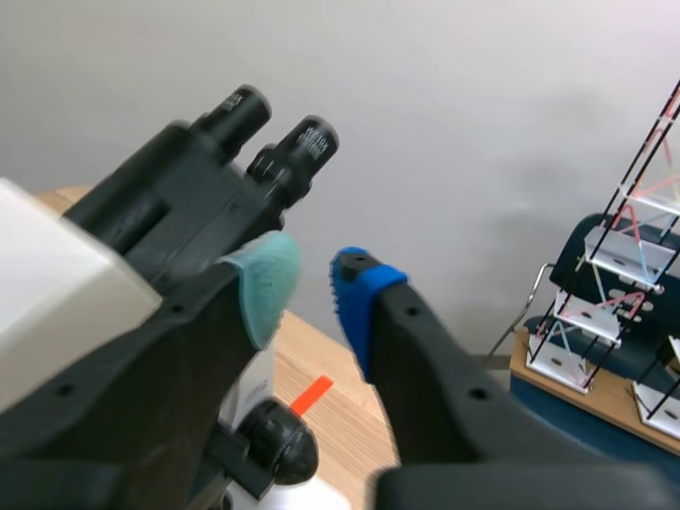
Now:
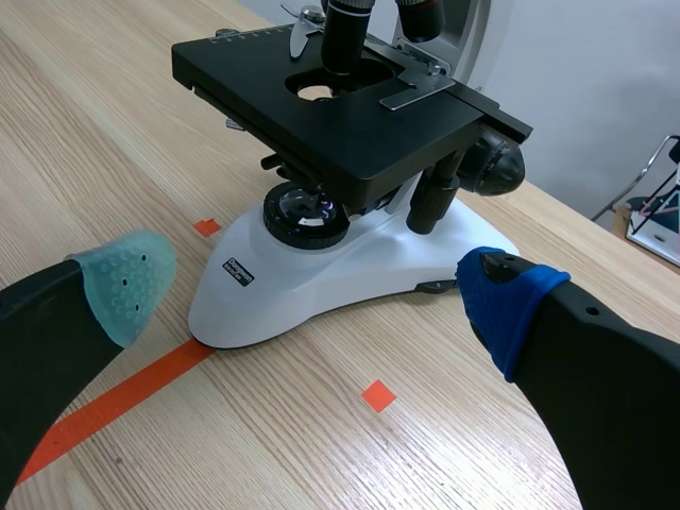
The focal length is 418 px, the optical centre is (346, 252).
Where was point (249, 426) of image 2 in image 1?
out of view
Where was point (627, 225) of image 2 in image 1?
[526, 352]
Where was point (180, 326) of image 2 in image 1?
out of view
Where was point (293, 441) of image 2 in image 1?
out of view
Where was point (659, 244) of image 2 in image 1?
[556, 369]
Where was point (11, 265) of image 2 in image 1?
out of view
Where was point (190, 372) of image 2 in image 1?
out of view
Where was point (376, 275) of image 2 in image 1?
out of view
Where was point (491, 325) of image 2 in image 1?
on the gripper
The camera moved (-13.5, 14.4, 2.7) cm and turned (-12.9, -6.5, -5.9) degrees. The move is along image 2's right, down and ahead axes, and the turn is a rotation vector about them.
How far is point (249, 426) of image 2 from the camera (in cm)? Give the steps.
In image 1: out of view, so can't triangulate
Depth ~ 27.0 cm
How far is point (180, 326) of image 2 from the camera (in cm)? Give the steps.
In image 1: out of view, so can't triangulate
Depth ~ 30.6 cm
